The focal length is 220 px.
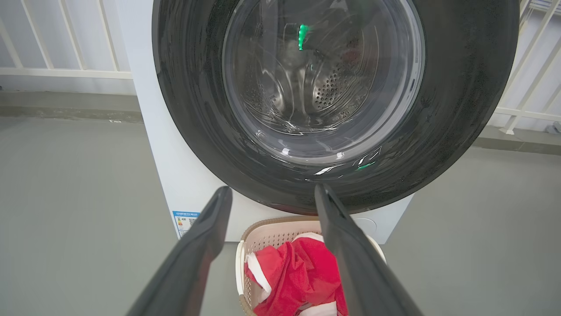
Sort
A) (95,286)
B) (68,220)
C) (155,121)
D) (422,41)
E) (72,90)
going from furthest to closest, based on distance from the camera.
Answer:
(72,90)
(68,220)
(95,286)
(155,121)
(422,41)

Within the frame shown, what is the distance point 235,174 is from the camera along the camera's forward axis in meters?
0.39

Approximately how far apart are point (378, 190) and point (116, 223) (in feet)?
2.19

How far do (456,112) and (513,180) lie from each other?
97.5 cm

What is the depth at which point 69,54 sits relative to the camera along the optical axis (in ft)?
2.94

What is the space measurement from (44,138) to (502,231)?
1.70 metres

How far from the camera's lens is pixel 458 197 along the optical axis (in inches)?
30.25

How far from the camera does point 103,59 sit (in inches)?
35.95

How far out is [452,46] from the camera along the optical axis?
27.8cm

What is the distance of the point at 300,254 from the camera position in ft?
1.47

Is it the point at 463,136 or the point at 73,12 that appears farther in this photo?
the point at 73,12

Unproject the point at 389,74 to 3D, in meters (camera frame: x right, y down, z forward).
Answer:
(0.174, -0.124, 0.336)

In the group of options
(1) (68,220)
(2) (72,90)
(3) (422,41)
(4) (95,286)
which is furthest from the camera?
(2) (72,90)

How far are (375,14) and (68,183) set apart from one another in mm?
939

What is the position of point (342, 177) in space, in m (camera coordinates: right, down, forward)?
(0.117, 0.047, 0.396)

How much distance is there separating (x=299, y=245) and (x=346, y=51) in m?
0.39

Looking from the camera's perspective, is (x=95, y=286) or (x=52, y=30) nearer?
(x=95, y=286)

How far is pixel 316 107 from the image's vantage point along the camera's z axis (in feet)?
1.25

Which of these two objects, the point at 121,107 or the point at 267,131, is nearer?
the point at 267,131

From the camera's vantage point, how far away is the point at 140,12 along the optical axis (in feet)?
0.91

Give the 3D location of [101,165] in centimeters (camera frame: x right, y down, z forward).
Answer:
(-63.0, 4.6, 73.2)

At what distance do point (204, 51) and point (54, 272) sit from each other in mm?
600

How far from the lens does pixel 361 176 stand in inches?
15.38
